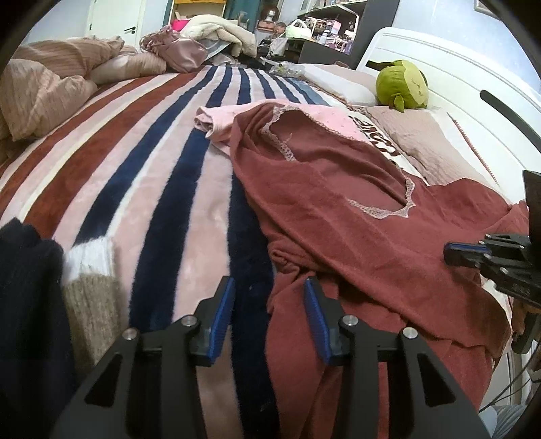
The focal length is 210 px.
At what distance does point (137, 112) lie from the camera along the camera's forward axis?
292 millimetres

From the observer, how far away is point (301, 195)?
0.164 m

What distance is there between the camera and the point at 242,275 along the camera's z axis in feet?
0.455

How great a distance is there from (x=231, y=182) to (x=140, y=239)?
0.106 m

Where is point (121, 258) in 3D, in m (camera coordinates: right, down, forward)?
(-0.107, 0.022, 0.122)

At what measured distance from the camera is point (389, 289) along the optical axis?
129mm

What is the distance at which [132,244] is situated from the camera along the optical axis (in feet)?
0.433

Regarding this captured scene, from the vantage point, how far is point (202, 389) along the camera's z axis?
0.276 ft

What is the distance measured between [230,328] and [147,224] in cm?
10.4

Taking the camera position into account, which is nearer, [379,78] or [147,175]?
[147,175]

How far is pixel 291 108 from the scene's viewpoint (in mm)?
227

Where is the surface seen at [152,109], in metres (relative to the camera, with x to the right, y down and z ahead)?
(-0.226, -0.232, 0.309)

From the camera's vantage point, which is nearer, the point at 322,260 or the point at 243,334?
the point at 243,334

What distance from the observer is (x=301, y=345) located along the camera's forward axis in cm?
10.4

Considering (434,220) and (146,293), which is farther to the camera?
(434,220)

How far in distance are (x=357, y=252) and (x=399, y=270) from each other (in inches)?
1.62

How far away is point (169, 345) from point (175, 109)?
39.9cm

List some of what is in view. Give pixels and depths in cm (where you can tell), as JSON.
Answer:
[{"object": "rumpled tan duvet", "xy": [41, 84]}, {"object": "dark red garment", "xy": [338, 219], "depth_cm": 15.7}, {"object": "green plush toy", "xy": [403, 84], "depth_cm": 46.9}, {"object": "pale pink garment", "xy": [219, 118], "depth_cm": 23.8}, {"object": "beige pillow", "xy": [426, 142], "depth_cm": 39.0}, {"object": "bed", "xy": [141, 189], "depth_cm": 17.0}]
